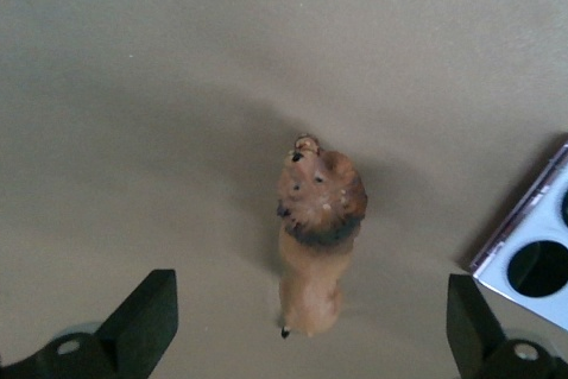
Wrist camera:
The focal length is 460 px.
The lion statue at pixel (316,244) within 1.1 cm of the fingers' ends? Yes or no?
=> no
